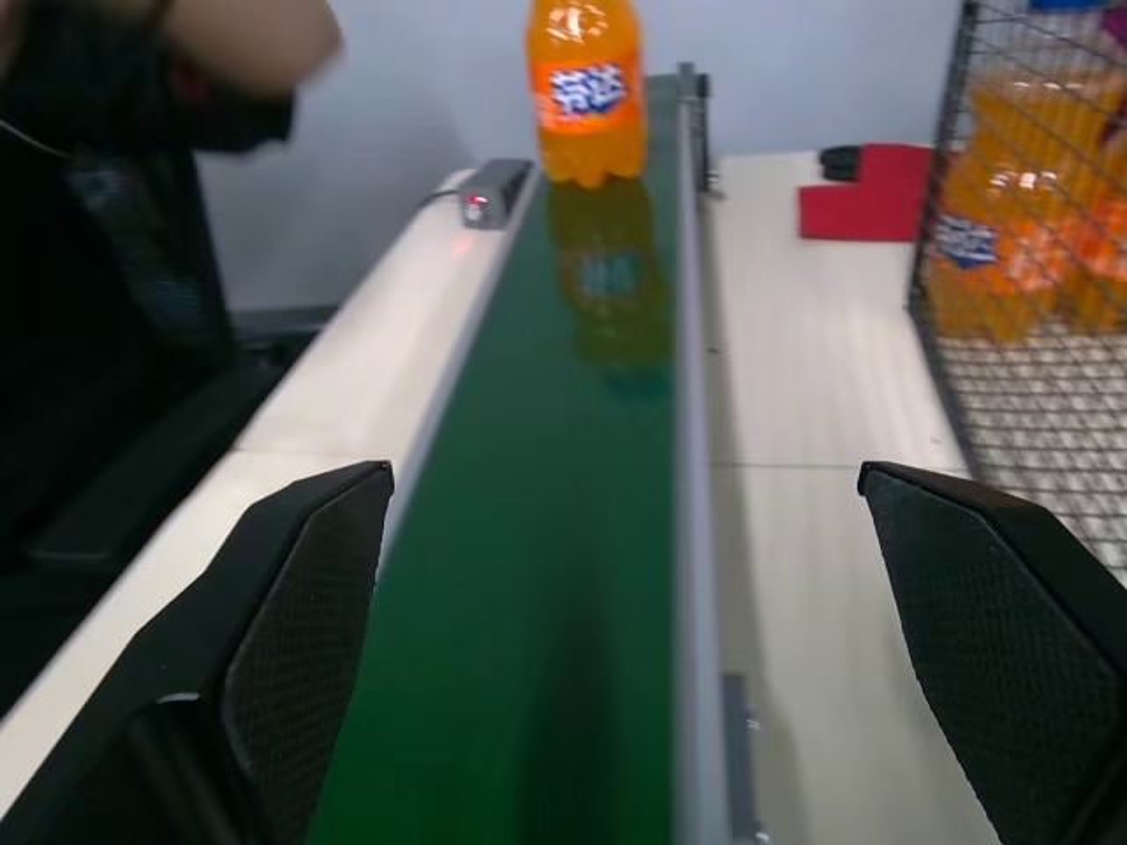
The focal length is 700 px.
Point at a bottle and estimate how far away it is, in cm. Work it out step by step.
Pixel: (585, 44)
Edge pixels: (533, 96), (644, 89)
Apparent size = sqrt((644 - 533)^2 + (96 - 89)^2) = 111 px
Actual size: about 6.4 cm
Distance = focal length * actual size / apparent size = 700 * 6.4 / 111 = 40.4 cm
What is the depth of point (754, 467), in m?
0.306
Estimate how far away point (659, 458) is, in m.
0.205
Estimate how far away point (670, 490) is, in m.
0.195
